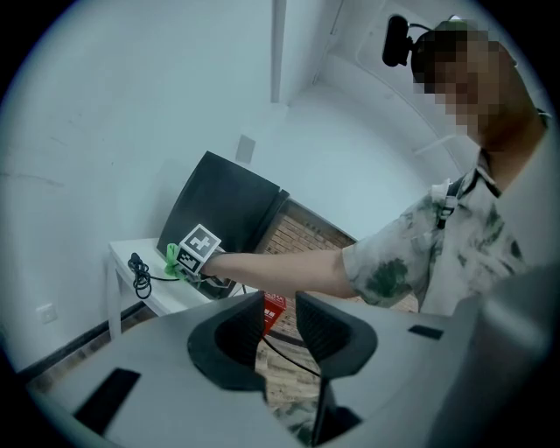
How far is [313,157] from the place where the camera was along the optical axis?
46.62 inches

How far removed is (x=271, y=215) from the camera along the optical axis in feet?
1.391

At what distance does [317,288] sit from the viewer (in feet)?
0.794

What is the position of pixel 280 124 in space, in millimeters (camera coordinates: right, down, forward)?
(5, -1041, 1175)

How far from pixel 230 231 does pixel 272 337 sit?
1.534 m

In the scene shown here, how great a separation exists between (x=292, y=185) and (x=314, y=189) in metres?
0.206

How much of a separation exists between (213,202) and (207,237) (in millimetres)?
219

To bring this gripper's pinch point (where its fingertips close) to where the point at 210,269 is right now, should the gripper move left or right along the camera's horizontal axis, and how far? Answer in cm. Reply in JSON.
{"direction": "left", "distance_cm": 16.4}

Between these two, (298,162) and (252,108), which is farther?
(298,162)

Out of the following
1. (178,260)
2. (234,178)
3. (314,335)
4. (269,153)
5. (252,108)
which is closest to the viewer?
(314,335)

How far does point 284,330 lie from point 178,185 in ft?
5.607

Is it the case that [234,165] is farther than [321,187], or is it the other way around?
[321,187]

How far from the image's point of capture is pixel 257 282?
0.260m

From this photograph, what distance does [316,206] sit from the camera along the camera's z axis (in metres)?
1.171

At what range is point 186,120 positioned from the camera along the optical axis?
17.88 inches

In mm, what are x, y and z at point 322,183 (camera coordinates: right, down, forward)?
(401, -394, 1182)

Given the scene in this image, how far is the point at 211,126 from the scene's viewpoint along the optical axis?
623mm

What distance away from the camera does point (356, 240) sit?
120.6 cm

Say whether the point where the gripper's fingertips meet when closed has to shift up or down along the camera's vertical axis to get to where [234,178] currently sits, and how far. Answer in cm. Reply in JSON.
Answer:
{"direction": "up", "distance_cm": 21.9}

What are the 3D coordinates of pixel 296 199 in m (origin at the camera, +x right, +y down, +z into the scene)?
(0.146, -0.225, 1.166)

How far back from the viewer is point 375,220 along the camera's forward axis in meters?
1.220

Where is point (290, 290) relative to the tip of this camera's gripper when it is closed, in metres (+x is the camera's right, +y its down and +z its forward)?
(0.012, 0.078, 0.140)

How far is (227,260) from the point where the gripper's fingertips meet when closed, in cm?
20.7

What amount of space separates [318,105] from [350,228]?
1.480 metres

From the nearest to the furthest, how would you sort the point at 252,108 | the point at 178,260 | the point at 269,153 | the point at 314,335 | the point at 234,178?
the point at 314,335 → the point at 178,260 → the point at 234,178 → the point at 252,108 → the point at 269,153

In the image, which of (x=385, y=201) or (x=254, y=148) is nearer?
(x=254, y=148)

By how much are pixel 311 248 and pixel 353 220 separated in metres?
0.520
